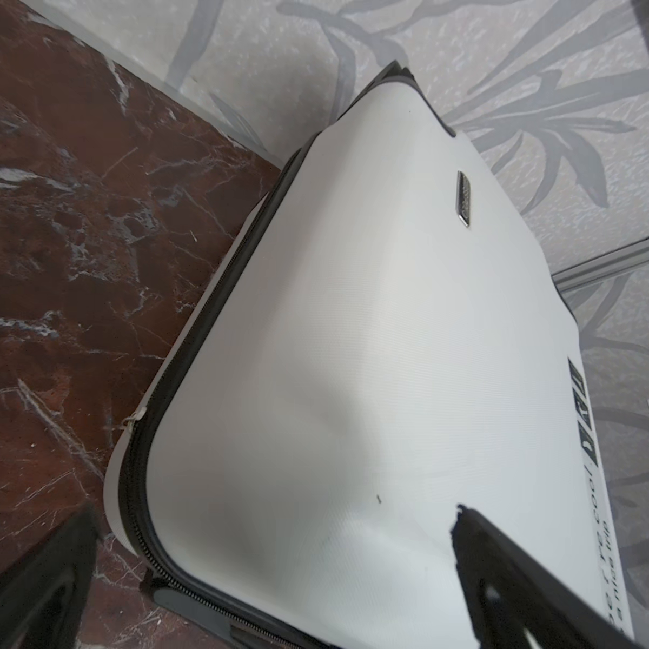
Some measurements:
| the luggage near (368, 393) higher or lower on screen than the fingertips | higher |
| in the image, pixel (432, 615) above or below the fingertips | below |
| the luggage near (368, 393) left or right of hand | right |
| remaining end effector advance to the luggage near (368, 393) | 2 inches |
